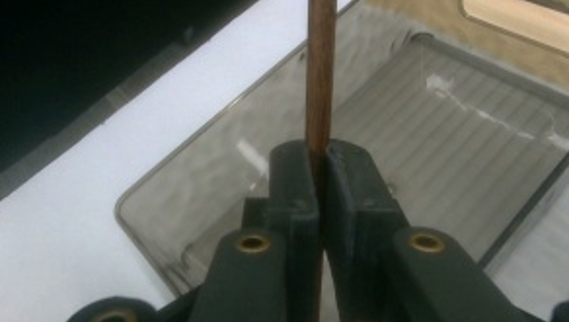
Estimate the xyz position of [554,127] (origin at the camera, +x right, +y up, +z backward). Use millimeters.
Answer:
(170, 21, -267)

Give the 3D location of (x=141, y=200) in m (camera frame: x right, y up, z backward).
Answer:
(-0.079, -0.021, -0.233)

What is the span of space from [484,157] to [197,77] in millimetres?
240

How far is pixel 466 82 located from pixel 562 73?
5.7 cm

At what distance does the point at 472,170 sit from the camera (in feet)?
0.874

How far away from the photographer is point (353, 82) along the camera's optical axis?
1.039 feet

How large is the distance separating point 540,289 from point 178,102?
0.290 metres

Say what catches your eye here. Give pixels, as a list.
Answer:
- thin round brown chopstick [320,36]

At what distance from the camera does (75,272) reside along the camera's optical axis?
0.980 ft

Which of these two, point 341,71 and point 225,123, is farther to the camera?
point 341,71

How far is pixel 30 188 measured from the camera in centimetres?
35.1

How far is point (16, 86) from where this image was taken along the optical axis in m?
0.839

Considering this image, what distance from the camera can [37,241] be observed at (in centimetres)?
32.1

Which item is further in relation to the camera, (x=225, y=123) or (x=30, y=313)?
(x=30, y=313)

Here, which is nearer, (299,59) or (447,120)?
(299,59)

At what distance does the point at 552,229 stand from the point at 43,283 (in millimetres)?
329

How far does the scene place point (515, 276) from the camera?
23.0cm

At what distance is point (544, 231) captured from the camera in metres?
0.239
